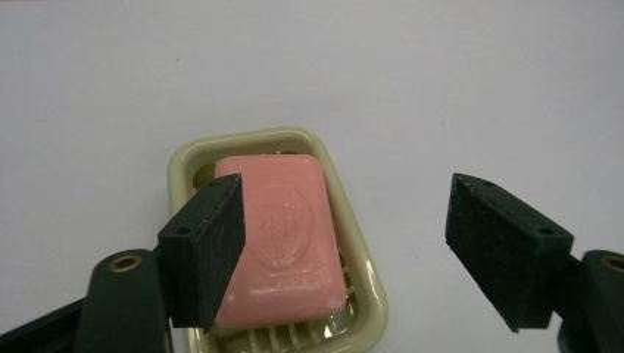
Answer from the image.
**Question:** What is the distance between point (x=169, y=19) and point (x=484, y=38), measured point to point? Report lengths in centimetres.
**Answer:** 30.5

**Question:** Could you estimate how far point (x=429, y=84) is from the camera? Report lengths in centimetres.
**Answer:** 27.5

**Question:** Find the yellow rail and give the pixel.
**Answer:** no yellow rail in this image

